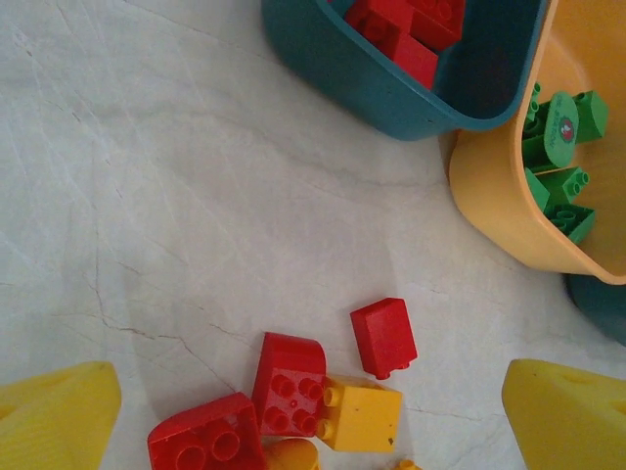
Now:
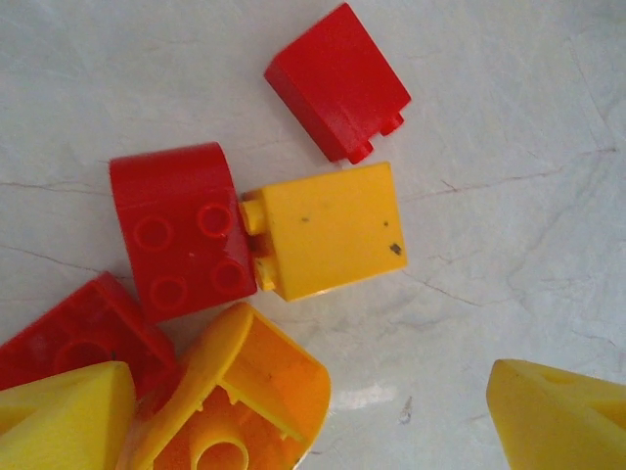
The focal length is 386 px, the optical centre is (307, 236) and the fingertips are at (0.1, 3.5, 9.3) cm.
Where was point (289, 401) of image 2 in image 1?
out of view
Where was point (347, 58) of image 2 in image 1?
[395, 325]
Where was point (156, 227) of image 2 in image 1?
[281, 380]
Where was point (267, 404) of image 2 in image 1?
out of view
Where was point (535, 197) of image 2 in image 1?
[462, 431]
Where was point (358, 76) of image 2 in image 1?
[397, 337]
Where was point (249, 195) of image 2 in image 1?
[333, 383]
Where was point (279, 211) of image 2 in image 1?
[347, 400]
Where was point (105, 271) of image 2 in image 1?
[239, 392]
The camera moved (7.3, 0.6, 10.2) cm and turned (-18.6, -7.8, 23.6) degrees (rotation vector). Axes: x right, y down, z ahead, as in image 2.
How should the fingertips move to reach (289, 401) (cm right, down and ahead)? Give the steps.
In image 1: out of view, so can't triangulate
Depth: about 10.1 cm
Right of the camera = (x - centre x) * depth / focal length = (289 - 307) * 10.1 / 386 = -0.5 cm
Down from the camera = (y - centre y) * depth / focal length = (401 - 236) * 10.1 / 386 = 4.3 cm
Offset = (right, down, depth) - fingertips = (-0.5, 4.3, 10.1) - (0.1, 3.5, 9.3) = (-0.6, 0.8, 0.8) cm
Would the fingertips close on that exact spot? maybe
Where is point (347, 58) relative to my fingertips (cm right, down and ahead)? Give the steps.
In image 1: (395, 325)
Lens distortion: small
Without the rotation = (395, 325) rotated by (18.6, 7.8, -23.6) degrees = (454, 147)
Disparity in x = 454 - 347 = 107 px
Pixels from centre = 454 - 307 = 147 px
Depth = (focal length * move right - pixels from centre * move ahead) / disparity = (386 * 7.3 - 147 * 10.2) / 107 = (2817.8 - 1499.4) / 107 = 1318.4 / 107 = 12.3 cm
Right of the camera = (x - centre x) * depth / focal length = (347 - 307) * 12.3 / 386 = 1.3 cm
Down from the camera = (y - centre y) * depth / focal length = (58 - 236) * 12.3 / 386 = -5.7 cm
Offset = (right, down, depth) - fingertips = (1.3, -5.7, 12.3) - (0.1, 3.5, 9.3) = (1.2, -9.2, 3.0) cm
Would the fingertips close on that exact spot? no
